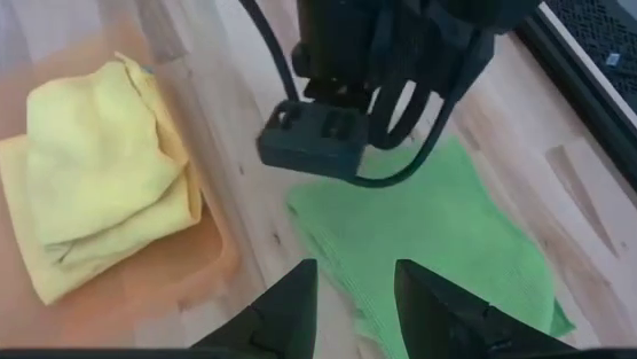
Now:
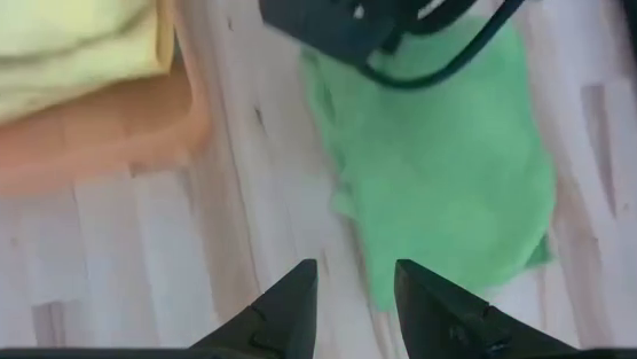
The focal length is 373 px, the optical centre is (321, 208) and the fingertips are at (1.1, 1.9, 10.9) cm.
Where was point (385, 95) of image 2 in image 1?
[362, 208]
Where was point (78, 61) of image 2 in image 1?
[130, 229]
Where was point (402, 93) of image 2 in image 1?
[377, 201]
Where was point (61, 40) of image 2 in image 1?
[117, 217]
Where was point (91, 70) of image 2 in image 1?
[141, 234]
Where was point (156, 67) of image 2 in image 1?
[190, 221]
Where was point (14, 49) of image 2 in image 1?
[83, 231]
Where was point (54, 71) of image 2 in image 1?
[113, 240]
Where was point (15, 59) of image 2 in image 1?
[83, 238]
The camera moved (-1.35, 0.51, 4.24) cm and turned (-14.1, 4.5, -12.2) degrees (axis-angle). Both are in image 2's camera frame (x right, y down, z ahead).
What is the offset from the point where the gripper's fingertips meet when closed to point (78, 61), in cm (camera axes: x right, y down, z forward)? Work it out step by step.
Same point in image 1: (130, 229)
Lens distortion: small, but the parallax is too slight for a reliable depth
Depth by eye ~ 23.9 cm
Right of the camera ~ -15.8 cm
Down from the camera ~ -9.5 cm
Offset = (right, down, depth) - fingertips = (-15.8, -9.5, 23.9) - (1.1, 1.9, 10.9) = (-16.9, -11.4, 13.0) cm
Would closing now pinch that exact spot? no
